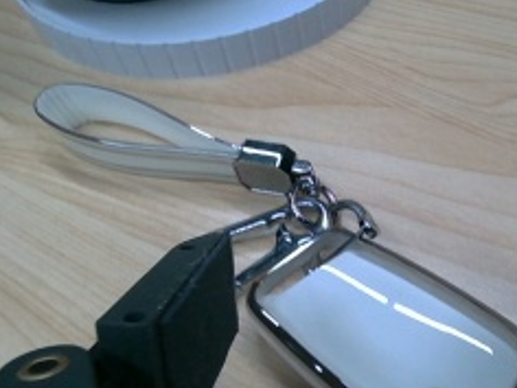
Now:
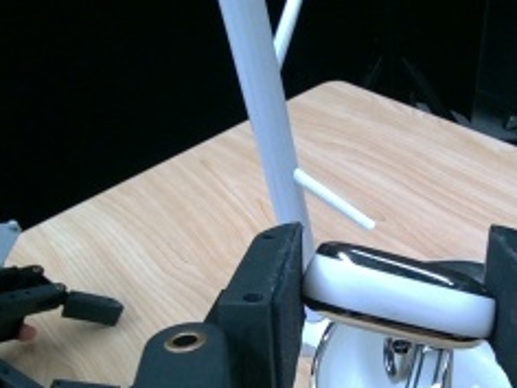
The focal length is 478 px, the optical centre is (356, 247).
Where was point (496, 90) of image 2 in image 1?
out of view
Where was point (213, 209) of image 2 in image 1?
out of view
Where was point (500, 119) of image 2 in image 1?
out of view
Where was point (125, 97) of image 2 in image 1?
out of view
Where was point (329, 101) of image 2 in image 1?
out of view
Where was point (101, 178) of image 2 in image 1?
out of view
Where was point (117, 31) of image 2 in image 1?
out of view
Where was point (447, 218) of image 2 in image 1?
out of view
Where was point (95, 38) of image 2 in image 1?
out of view
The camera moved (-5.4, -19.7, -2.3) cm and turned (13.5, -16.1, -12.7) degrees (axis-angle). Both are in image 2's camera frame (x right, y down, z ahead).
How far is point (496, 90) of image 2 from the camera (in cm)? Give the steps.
In image 1: out of view, so can't triangulate
Estimated depth ≈ 157.2 cm
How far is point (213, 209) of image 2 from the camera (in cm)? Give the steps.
In image 1: out of view, so can't triangulate
Estimated depth ≈ 47.7 cm
